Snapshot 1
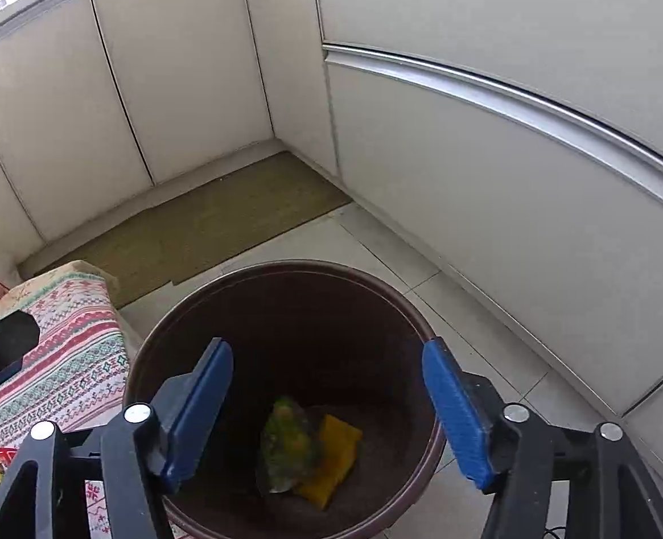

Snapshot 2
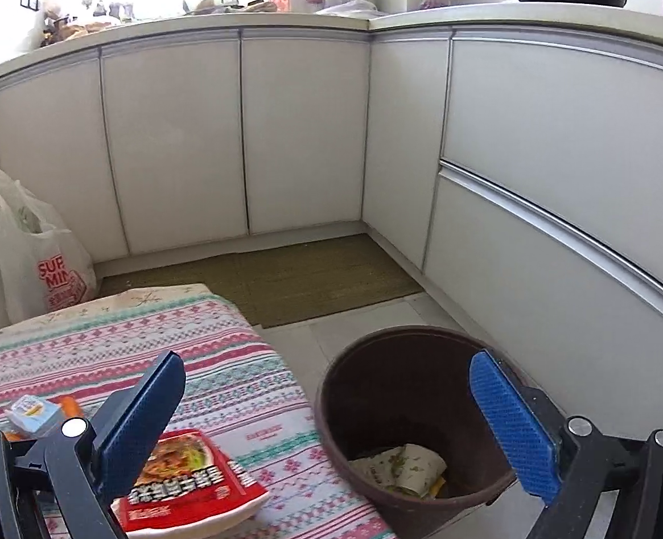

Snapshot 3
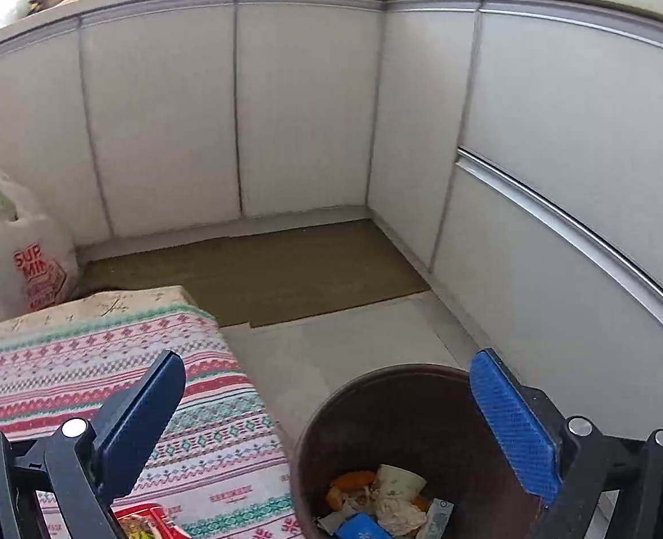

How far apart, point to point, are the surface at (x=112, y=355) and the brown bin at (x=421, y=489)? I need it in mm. 500
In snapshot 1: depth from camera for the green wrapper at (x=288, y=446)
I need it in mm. 390
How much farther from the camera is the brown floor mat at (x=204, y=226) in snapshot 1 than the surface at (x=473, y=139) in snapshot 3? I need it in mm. 277
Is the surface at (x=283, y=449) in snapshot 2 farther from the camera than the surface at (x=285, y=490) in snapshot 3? yes
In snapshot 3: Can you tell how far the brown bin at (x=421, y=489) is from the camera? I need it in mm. 473
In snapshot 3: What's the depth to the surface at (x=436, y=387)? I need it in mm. 375
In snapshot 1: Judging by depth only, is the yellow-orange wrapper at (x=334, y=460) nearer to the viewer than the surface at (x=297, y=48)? yes
